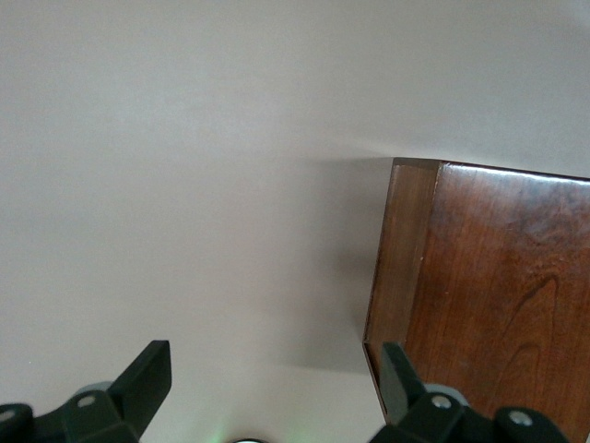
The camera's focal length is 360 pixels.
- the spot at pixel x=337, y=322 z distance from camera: 659 mm
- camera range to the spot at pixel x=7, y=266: 650 mm
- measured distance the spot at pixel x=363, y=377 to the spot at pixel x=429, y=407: 628 mm
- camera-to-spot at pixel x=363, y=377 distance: 681 mm
